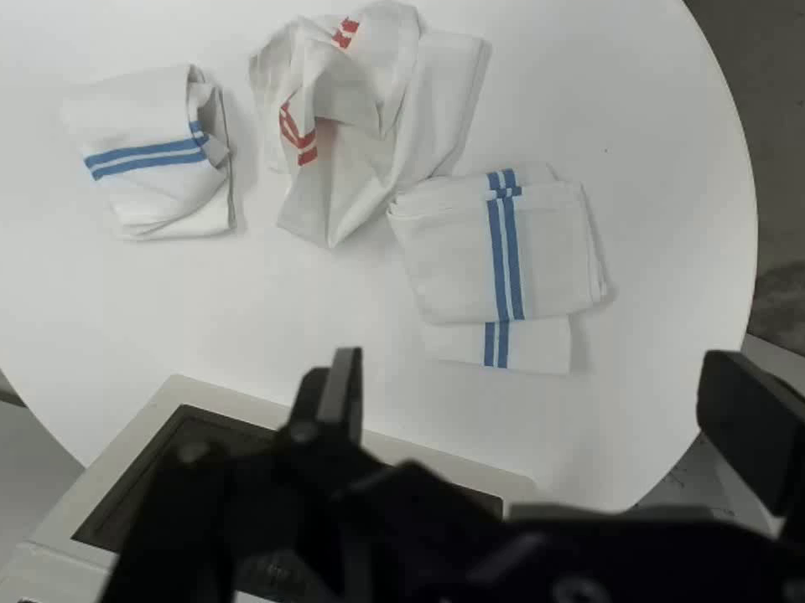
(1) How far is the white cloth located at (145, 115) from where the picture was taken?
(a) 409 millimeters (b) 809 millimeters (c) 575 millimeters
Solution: (c)
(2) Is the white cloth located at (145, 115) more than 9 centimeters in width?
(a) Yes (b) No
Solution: (a)
